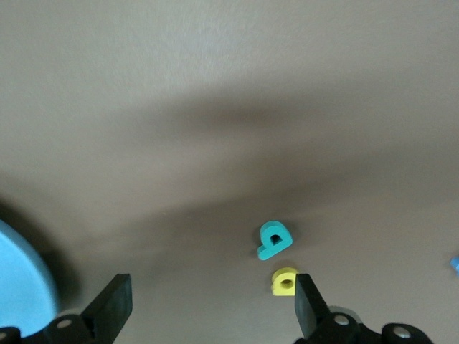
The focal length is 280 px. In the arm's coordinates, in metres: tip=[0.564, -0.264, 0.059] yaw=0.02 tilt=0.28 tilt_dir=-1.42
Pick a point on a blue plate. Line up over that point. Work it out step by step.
Blue plate: at (29, 299)
Going straight down, the gripper lands at: (215, 222)
Offset right in the picture ≈ -0.157 m
Offset up in the picture ≈ -0.059 m
Picture right, in the arm's axes = (cos(yaw), sin(yaw)) = (cos(0.02), sin(0.02)) = (1.000, 0.020)
Picture up, in the arm's axes = (-sin(yaw), cos(yaw)) = (-0.020, 1.000)
Move = offset right × picture right + offset up × picture up = -0.157 × (1.000, 0.020) + (-0.059) × (-0.020, 1.000) = (-0.156, -0.062) m
New position = tip + move = (0.564, -0.264) + (-0.156, -0.062) = (0.408, -0.326) m
Distance to move = √((-0.156)² + (-0.062)²) = 0.168 m
Already lined up (within 0.02 m)? 0.168 ≥ 0.02, so no
